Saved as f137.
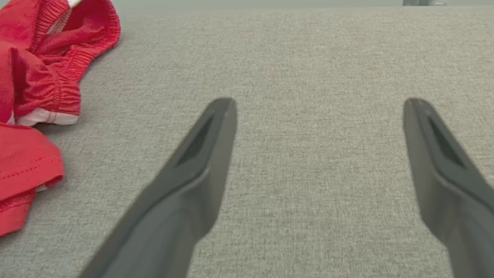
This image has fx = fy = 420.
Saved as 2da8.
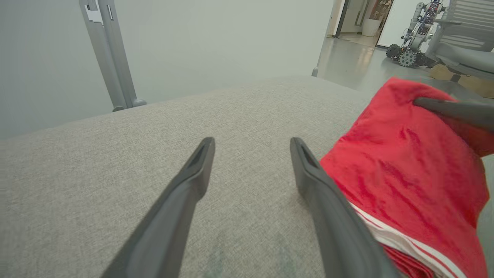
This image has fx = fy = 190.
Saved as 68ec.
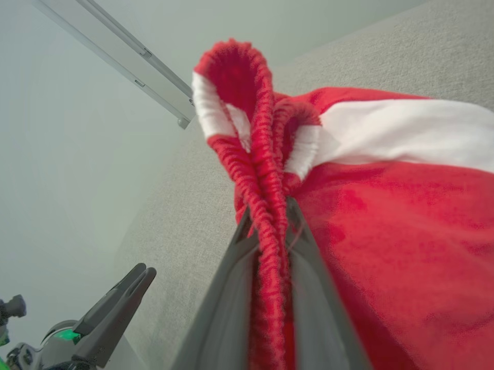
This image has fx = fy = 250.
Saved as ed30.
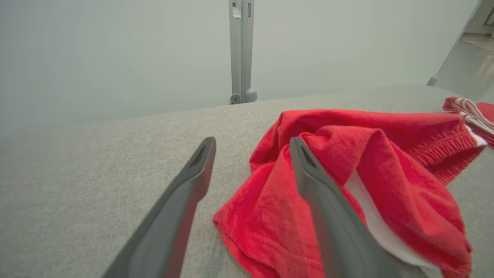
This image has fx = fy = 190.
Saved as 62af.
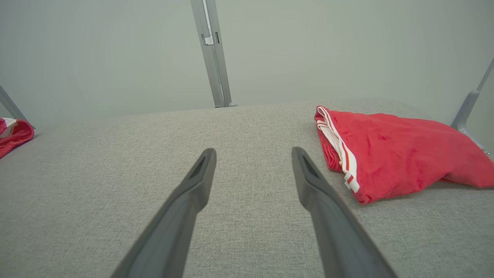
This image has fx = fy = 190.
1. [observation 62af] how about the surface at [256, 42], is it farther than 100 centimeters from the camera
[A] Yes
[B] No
B
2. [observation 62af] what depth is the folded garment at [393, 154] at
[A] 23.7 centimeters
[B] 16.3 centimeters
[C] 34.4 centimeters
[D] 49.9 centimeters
A
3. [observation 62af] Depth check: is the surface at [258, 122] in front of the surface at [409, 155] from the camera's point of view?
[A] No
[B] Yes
A
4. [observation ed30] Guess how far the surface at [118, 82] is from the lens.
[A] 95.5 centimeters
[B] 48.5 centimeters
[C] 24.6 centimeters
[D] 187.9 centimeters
B
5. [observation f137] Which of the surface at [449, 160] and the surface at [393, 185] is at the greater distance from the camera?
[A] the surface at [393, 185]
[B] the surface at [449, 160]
A
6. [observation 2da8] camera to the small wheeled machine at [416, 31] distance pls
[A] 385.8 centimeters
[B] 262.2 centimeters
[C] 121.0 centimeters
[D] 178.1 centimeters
B
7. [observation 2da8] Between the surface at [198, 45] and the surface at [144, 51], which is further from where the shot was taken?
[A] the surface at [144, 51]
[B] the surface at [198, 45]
B
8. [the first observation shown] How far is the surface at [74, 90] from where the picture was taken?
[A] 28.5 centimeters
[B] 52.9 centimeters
A
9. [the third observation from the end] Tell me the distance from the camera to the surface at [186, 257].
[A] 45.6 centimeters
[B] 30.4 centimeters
B
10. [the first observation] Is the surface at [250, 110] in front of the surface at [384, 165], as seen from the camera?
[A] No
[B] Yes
A
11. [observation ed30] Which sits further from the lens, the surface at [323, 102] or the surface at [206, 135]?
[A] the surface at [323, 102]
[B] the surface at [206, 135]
A
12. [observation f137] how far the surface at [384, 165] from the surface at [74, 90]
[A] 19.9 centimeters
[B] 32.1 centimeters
A
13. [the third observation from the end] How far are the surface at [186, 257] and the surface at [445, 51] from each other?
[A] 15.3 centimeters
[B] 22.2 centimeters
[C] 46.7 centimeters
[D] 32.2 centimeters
D
